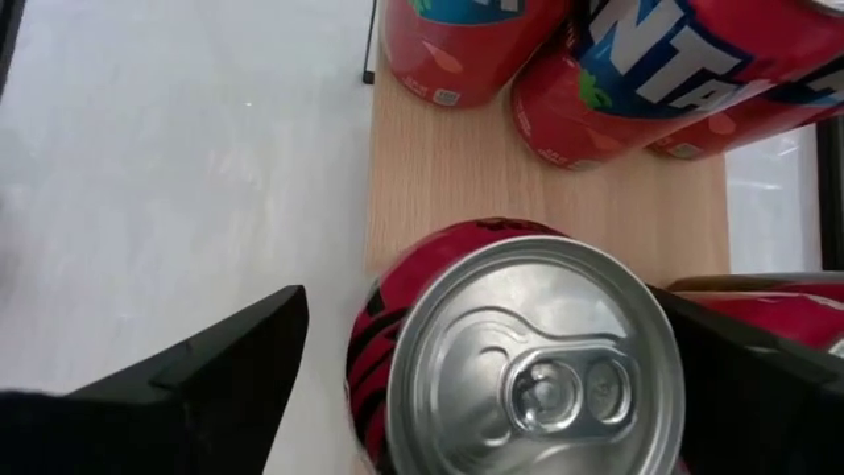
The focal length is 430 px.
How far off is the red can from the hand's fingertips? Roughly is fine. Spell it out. Four centimetres.
